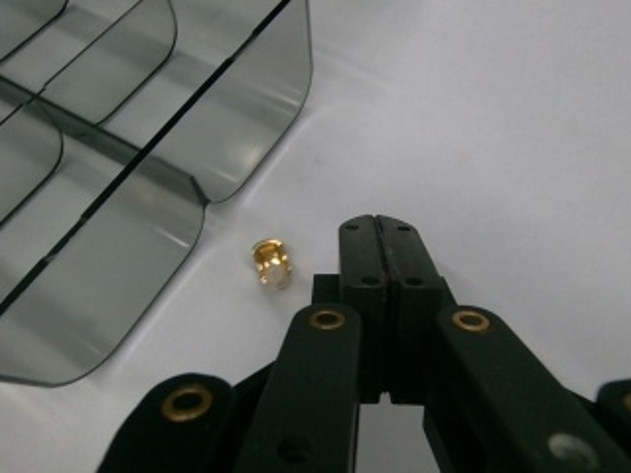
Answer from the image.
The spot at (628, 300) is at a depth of 0.118 m.
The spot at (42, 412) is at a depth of 0.117 m.
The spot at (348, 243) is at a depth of 0.091 m.
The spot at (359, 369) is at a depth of 0.062 m.
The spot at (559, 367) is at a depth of 0.112 m.
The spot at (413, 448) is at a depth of 0.106 m.
